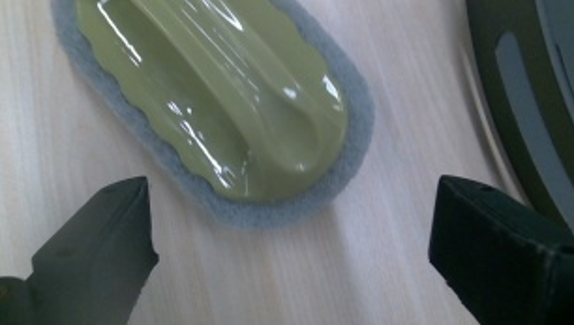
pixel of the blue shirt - Blue shirt not found
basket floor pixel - No basket floor in view
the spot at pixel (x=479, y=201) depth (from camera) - 3.4 in
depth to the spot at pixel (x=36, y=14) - 6.7 in
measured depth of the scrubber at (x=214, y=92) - 5.2 in
